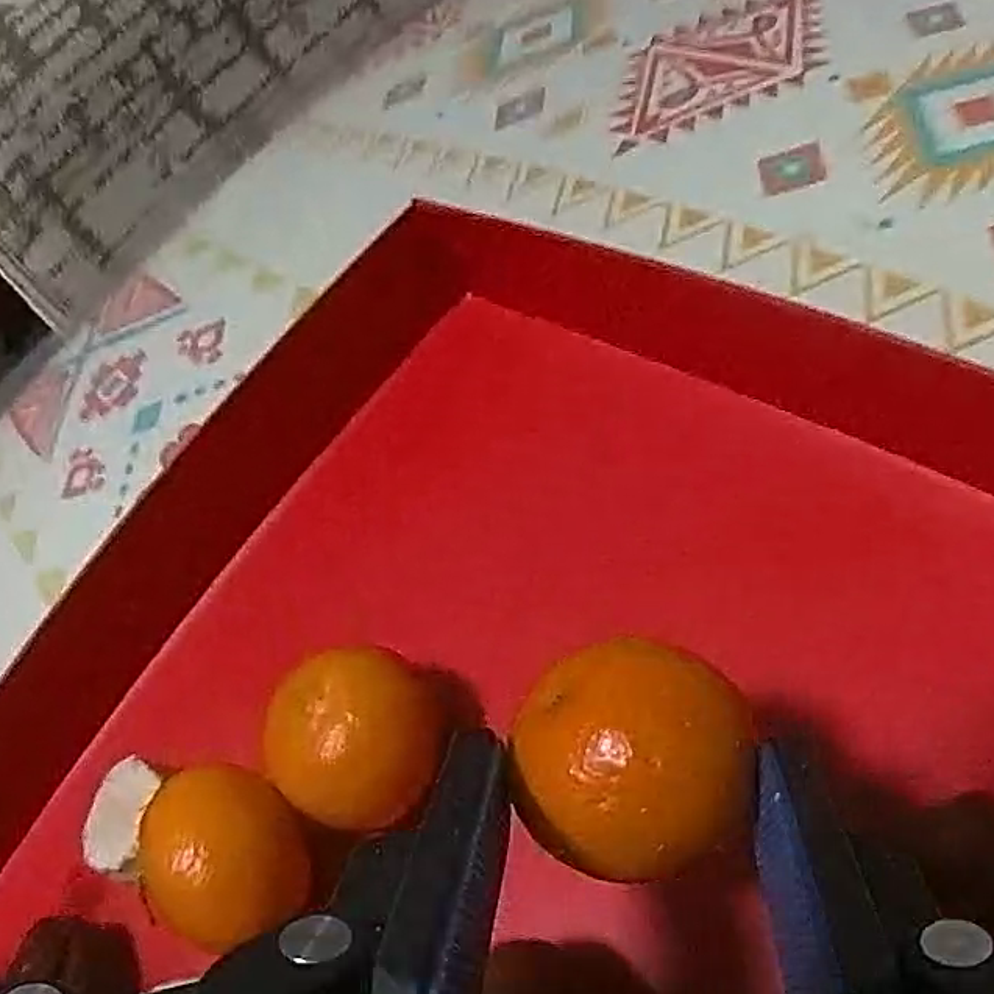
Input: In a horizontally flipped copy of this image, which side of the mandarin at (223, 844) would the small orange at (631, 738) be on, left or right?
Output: left
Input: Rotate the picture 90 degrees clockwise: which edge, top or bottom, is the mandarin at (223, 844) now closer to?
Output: top
